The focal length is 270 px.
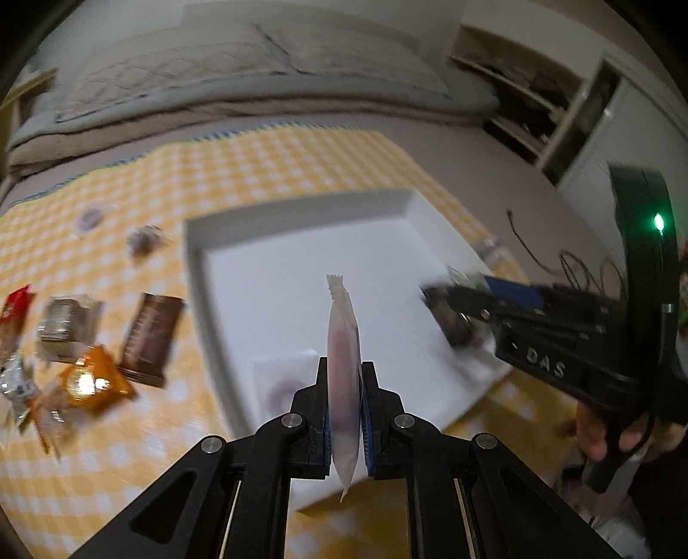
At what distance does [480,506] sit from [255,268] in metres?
0.257

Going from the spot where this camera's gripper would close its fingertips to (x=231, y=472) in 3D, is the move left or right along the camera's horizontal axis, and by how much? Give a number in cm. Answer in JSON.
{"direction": "left", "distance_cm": 3.1}

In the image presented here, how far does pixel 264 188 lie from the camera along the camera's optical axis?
13.16 inches

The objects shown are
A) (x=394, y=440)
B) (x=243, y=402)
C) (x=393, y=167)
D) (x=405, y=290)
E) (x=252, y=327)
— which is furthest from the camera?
(x=393, y=167)

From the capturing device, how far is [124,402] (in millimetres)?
156

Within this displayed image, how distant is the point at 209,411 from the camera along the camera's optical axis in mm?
177

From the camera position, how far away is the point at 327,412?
8.6 centimetres

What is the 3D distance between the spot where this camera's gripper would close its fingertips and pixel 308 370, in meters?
0.089

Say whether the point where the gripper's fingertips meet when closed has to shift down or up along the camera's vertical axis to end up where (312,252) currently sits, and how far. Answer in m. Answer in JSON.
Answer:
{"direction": "up", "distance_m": 0.085}

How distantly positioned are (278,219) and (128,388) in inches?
8.59

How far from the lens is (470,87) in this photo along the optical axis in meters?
0.816

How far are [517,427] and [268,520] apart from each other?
279 millimetres

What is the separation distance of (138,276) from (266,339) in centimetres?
16.1

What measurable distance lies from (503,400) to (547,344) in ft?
0.513

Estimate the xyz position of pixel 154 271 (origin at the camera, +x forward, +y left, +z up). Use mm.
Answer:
(233, 195, 30)

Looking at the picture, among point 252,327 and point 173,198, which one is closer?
point 252,327

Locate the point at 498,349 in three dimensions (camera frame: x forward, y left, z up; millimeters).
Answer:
(141, -94, -30)

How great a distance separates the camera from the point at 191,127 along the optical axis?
1.538 feet

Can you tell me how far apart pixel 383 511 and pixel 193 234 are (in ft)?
0.970

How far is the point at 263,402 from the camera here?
19.0 cm

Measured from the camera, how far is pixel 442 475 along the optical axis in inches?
2.10

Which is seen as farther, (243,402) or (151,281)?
(151,281)

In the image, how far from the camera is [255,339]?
8.58 inches

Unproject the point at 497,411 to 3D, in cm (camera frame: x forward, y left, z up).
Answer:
(22.5, -15.8, -11.2)

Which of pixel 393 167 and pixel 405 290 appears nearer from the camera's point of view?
pixel 405 290

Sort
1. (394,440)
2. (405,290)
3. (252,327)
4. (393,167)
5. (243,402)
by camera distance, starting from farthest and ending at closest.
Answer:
(393,167)
(405,290)
(252,327)
(243,402)
(394,440)

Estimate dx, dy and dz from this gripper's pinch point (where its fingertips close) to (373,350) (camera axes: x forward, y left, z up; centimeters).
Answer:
(10.5, -2.9, -0.9)
